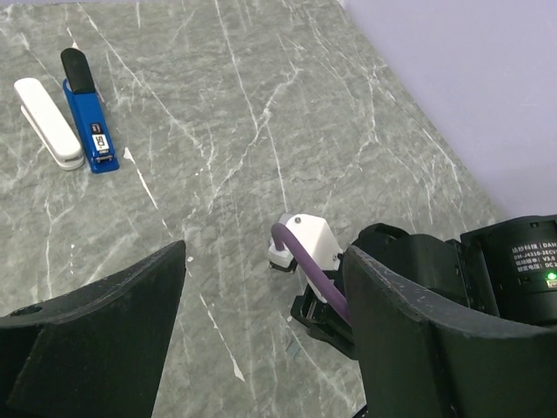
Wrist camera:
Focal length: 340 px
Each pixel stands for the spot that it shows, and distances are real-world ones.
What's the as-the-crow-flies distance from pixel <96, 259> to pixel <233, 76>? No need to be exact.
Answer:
14 inches
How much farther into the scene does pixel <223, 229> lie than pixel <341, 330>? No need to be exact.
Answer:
5 inches
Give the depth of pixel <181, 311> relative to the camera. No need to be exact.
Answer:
15 inches
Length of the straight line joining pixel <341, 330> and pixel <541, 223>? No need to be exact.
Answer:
7 inches
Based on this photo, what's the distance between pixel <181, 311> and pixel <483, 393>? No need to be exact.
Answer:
14 inches
